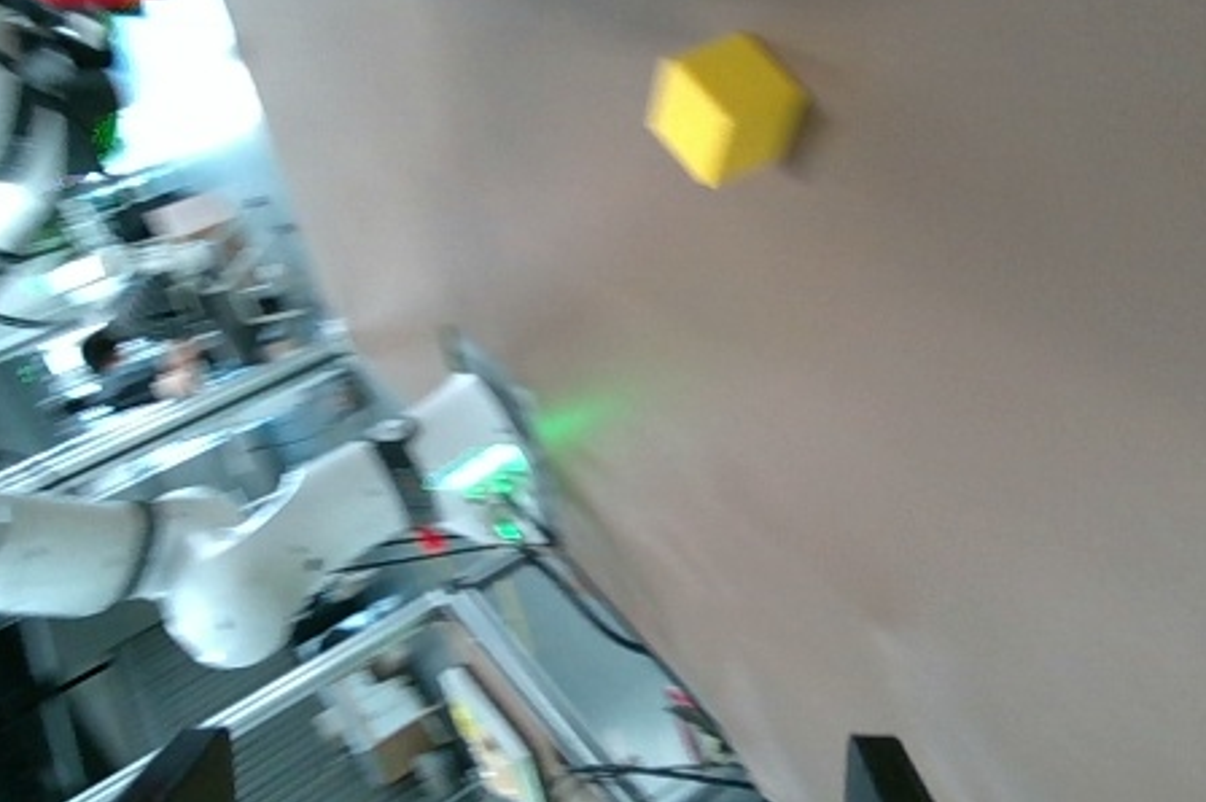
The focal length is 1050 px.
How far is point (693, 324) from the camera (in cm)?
70.4
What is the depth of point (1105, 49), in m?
0.37
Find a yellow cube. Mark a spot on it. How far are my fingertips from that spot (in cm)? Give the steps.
Where the fingertips would meet: at (552, 757), depth ≈ 16.4 cm
Yellow cube: at (725, 103), depth ≈ 49.6 cm
Forward = object depth − fingertip depth = 49.6 − 16.4 = 33.2 cm
Right of the fingertips ≈ 6.1 cm
Down from the fingertips ≈ -19.1 cm
Total distance = √(forward² + right² + down²) = √(33.2² + 6.1² + (-19.1)²) = 38.8 cm
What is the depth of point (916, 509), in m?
0.58
